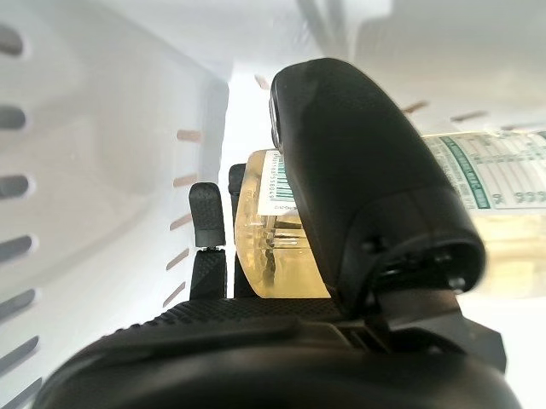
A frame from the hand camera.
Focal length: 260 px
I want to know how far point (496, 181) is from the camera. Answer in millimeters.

76 mm

